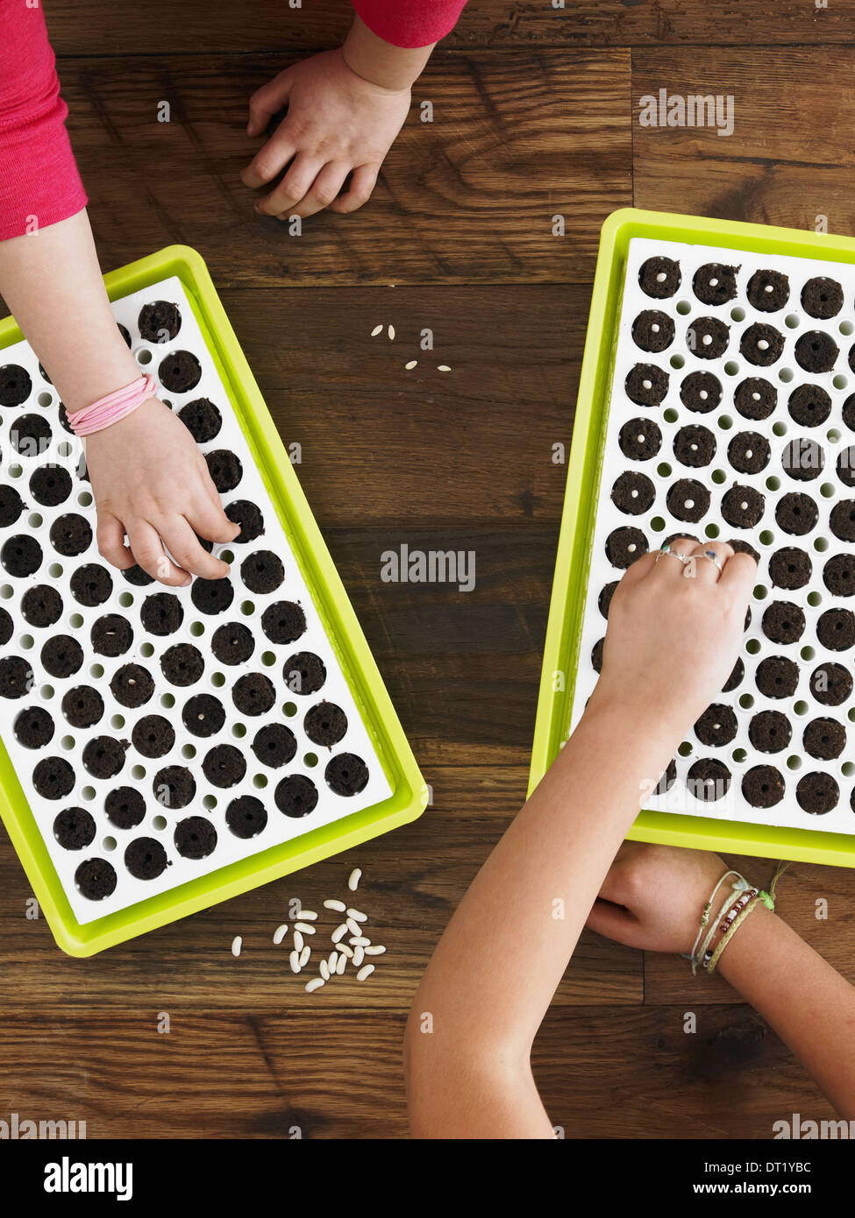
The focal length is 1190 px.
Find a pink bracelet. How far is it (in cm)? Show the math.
Location: (111, 407)
Edge pixels: (72, 428), (153, 383)
Apparent size = sqrt((153 - 72)^2 + (428 - 383)^2) = 93 px
Real size ≈ 5.3 cm
Depth = focal length * real size / apparent size = 1190 * 5.3 / 93 = 67.8 cm
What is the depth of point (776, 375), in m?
0.71
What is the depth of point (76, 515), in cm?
71.2
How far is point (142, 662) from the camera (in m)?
0.71
